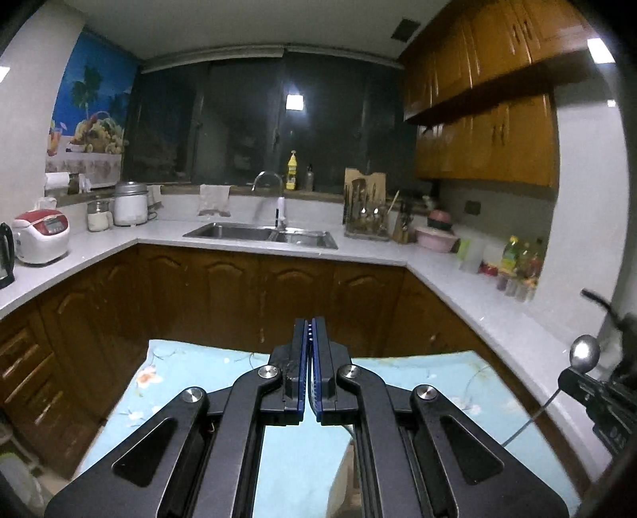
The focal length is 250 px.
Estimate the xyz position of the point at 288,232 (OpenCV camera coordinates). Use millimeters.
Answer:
(-111, -177, 1501)

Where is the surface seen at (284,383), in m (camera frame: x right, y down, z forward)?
(-0.007, 0.041, 0.077)

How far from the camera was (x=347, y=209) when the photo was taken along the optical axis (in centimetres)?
144.2

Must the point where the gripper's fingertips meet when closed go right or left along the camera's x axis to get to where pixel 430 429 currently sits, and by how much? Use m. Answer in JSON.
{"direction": "right", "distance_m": 0.035}

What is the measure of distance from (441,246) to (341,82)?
1.418 m

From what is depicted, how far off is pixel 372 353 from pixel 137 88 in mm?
2788

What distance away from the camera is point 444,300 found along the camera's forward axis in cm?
77.1

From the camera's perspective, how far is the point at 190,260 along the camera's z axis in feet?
3.734

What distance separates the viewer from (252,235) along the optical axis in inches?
55.07

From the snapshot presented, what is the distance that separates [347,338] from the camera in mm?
1291

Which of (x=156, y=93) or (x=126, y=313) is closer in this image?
(x=126, y=313)

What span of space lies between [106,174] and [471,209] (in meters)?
2.689

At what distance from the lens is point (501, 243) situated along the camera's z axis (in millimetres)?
1030

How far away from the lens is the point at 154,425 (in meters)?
0.048

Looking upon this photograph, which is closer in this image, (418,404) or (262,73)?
(418,404)

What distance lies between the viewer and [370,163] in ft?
5.475

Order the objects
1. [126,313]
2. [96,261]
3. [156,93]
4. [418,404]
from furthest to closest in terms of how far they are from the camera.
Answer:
[156,93] > [126,313] > [96,261] > [418,404]

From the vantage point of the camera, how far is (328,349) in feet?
0.310

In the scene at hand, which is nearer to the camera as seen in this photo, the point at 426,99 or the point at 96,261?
the point at 96,261

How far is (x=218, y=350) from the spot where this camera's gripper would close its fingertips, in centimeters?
41.8

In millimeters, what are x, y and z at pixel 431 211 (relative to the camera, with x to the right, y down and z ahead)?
(851, -340, 1499)

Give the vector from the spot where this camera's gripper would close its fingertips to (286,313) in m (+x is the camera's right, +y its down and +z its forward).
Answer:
(-0.102, 0.228, 1.103)

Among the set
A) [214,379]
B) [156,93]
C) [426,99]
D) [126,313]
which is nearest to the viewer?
[214,379]

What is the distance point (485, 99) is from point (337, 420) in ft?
4.343

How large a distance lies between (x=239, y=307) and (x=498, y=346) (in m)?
1.129

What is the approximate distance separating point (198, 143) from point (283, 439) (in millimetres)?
1948

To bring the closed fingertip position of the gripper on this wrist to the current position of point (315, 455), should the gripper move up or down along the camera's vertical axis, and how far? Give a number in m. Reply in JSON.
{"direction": "down", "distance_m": 0.243}
